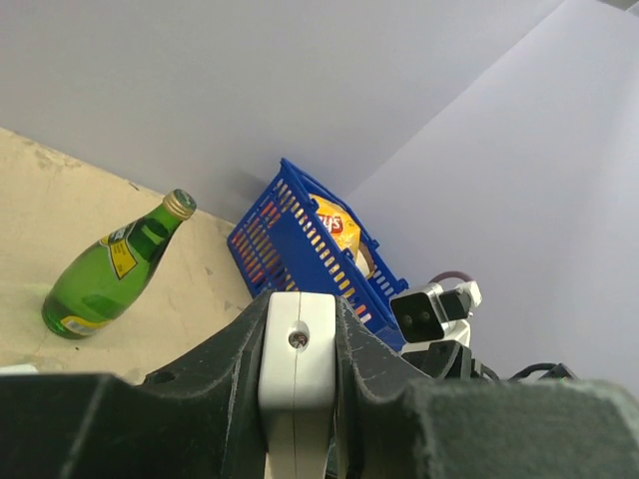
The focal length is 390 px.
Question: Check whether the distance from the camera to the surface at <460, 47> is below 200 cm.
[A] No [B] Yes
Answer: B

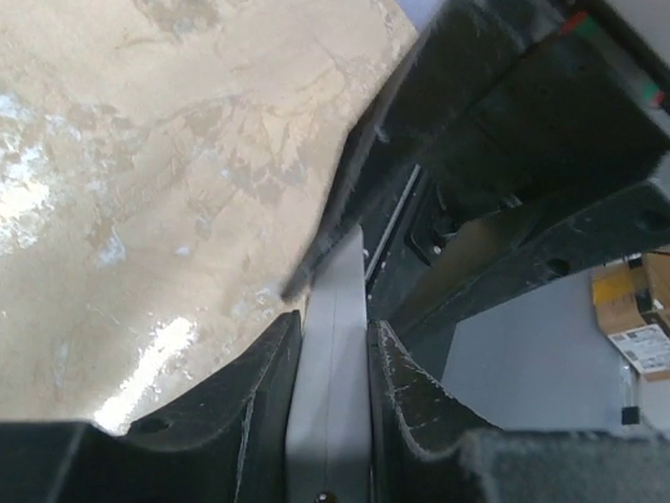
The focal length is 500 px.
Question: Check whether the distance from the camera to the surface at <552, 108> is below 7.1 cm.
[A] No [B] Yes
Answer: A

